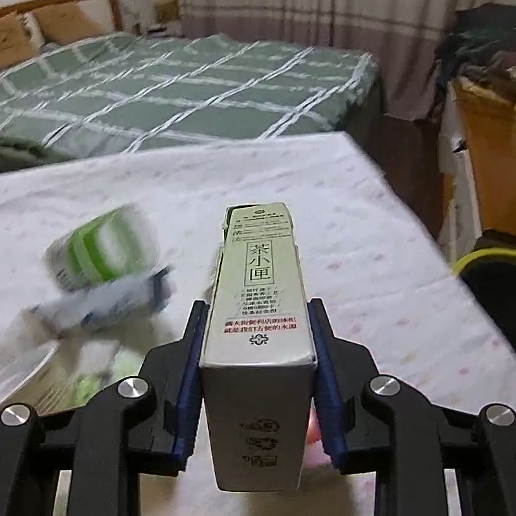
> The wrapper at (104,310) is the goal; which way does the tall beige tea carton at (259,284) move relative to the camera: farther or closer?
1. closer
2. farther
2. farther
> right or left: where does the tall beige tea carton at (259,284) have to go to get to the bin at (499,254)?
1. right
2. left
1. right
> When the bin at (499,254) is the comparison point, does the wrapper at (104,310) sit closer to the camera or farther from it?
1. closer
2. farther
1. closer
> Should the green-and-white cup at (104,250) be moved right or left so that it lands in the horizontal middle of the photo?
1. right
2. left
1. right
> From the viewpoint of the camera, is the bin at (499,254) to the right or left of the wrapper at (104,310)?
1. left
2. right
2. right
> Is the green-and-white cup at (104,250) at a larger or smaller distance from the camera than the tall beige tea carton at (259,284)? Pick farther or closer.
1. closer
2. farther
2. farther
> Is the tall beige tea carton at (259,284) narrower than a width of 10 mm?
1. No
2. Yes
1. No
